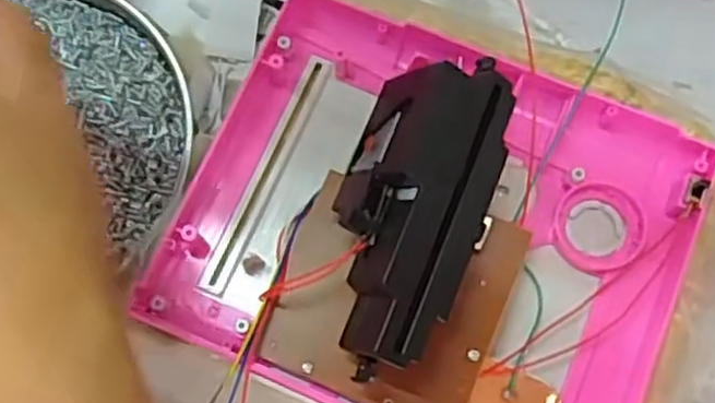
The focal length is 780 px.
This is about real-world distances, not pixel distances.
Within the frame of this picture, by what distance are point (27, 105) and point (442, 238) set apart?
11.9cm

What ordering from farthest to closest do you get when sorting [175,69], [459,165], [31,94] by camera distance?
[175,69], [459,165], [31,94]

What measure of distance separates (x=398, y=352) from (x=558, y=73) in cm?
12.0

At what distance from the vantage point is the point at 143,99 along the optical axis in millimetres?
297

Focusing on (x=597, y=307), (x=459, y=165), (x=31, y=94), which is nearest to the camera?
(x=31, y=94)

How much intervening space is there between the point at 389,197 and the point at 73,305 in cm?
10.2

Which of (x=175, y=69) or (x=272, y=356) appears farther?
(x=175, y=69)

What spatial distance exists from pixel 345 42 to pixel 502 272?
10.2 cm

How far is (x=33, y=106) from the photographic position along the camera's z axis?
0.625 feet

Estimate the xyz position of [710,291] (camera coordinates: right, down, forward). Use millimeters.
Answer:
(117, 30, 259)

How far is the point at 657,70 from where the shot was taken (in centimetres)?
32.4

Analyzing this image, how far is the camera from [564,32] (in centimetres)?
32.4

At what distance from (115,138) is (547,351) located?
0.176 m

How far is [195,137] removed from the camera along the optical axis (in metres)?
0.291

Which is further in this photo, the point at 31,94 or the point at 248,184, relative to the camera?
the point at 248,184

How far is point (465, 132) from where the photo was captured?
0.241 meters

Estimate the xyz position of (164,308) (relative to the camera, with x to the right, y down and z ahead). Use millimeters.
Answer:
(-64, 35, 257)

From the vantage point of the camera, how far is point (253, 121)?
28.2cm

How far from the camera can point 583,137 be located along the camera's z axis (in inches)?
11.00

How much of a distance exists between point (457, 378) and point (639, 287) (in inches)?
2.74

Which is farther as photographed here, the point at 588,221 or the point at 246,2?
the point at 246,2

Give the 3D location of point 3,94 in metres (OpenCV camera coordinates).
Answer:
(-0.084, -0.025, 0.185)

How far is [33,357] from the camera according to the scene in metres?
0.162
